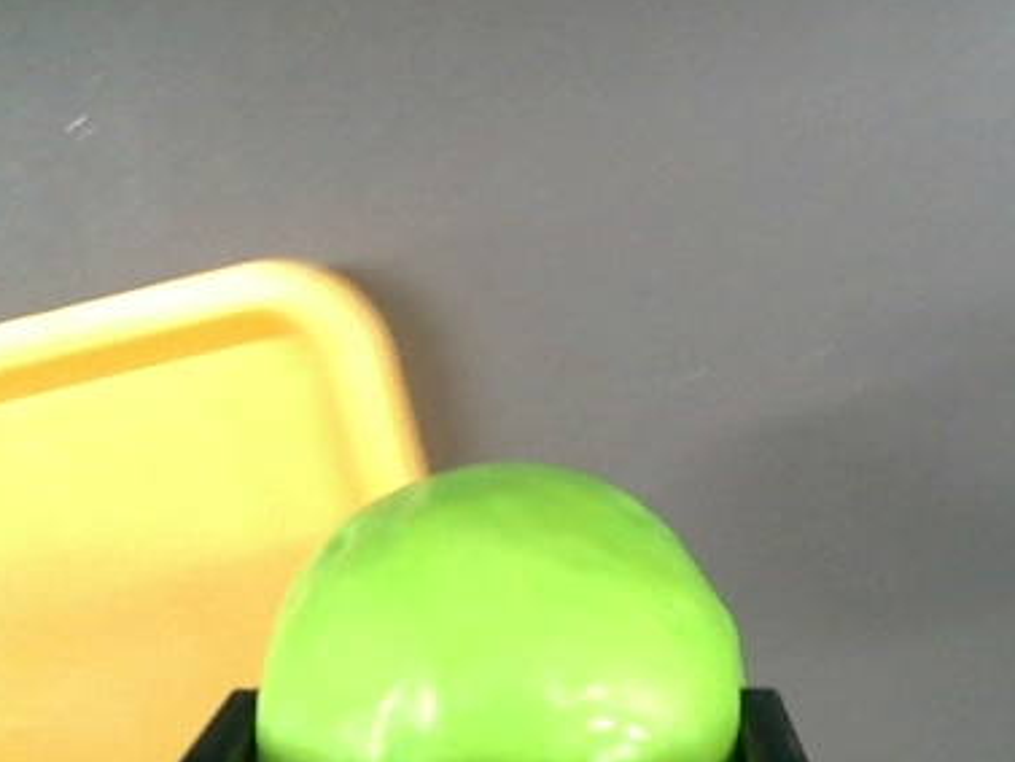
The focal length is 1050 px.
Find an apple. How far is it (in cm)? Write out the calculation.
Pixel: (499, 712)
Endpoints: (259, 730), (729, 754)
Span in the image = √((729 - 259)² + (754 - 730)²) = 471 px
Actual span ≈ 6.1 cm
Distance from the camera = focal length × actual span / span in the image = 1050 × 6.1 / 471 = 13.6 cm
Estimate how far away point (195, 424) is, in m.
0.340
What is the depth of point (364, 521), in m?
0.151
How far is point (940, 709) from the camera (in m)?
0.356
